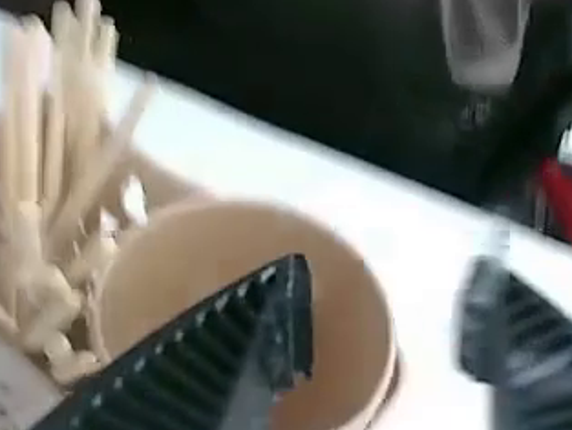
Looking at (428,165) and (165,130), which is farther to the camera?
(428,165)

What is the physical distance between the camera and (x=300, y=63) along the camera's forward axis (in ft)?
2.47

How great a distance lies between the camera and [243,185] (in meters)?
0.47

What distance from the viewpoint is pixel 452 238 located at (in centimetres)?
48.3

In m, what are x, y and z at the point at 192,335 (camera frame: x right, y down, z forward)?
(-0.013, 0.016, 0.116)

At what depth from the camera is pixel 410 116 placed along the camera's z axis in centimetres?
76.0

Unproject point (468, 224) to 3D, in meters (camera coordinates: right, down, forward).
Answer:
(0.111, 0.006, 0.494)

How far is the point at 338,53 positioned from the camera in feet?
2.40

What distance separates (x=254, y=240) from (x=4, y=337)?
7.0cm

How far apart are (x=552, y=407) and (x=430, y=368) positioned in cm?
33.1

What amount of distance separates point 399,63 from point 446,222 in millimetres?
266

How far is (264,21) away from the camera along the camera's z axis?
737mm

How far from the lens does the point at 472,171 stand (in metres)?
0.80

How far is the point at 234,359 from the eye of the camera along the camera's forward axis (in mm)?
113

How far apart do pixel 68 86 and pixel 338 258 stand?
10.4cm

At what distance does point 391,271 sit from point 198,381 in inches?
13.97

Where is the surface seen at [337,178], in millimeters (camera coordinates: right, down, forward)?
(31, -22, 496)

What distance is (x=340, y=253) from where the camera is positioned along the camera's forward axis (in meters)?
0.23

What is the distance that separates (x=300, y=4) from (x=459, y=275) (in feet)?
1.10
